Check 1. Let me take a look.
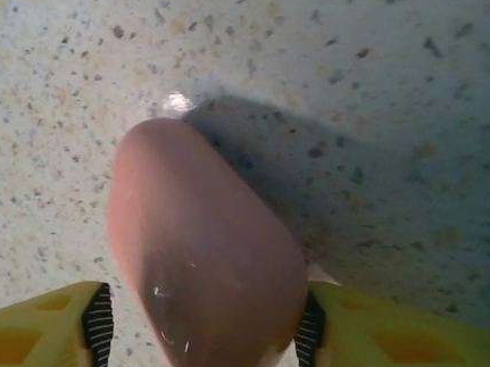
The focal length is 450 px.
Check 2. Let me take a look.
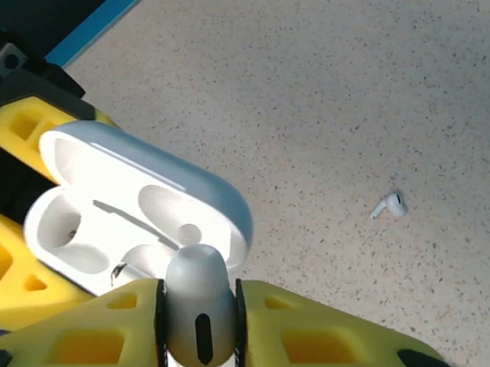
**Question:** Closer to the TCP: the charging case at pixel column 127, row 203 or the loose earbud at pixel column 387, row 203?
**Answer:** the charging case

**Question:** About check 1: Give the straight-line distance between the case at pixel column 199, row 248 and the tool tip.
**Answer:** 2.2 centimeters

